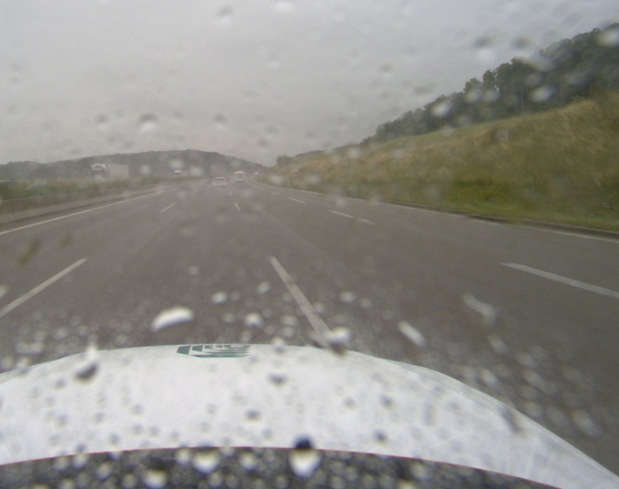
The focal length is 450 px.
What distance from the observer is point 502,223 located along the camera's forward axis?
15075 mm

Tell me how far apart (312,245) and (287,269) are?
2695mm

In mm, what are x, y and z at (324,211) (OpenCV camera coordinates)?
(444, -1378, 19106)

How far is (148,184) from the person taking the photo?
45367 mm

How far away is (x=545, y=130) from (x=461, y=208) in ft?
34.4

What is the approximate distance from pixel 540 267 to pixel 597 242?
3.79 meters

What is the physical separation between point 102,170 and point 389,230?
63.8 m

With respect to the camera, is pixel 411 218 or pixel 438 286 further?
pixel 411 218

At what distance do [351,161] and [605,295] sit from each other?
50551 millimetres

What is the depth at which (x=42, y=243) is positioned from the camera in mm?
9773

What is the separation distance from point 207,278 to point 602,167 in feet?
59.6

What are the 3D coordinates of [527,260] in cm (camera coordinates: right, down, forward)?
(361, 18, 901)

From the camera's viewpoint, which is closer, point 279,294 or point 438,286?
point 279,294

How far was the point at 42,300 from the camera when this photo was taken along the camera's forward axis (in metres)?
5.30

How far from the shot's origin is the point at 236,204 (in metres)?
24.1

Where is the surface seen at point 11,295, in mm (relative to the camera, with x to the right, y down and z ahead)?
(-4018, 733, 5505)

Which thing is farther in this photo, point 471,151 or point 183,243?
point 471,151

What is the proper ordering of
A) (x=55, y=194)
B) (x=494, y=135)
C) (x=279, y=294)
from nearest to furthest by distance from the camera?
1. (x=279, y=294)
2. (x=55, y=194)
3. (x=494, y=135)

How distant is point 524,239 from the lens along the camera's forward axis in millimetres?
11518

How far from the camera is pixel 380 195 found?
99.8ft

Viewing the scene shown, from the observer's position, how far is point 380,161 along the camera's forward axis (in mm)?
45570

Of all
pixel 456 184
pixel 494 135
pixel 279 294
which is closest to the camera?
pixel 279 294

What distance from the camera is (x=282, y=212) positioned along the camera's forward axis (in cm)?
1906
